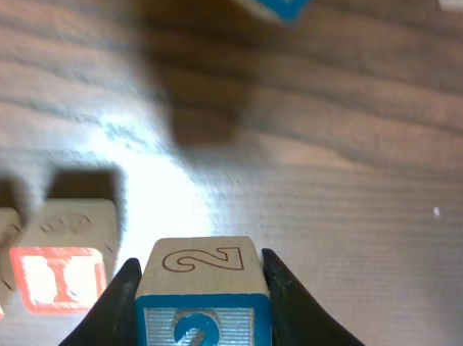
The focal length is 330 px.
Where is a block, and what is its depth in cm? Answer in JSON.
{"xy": [201, 296], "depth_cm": 7.1}
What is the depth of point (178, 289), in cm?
7.2
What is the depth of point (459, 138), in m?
0.13
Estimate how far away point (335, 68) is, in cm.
11.7
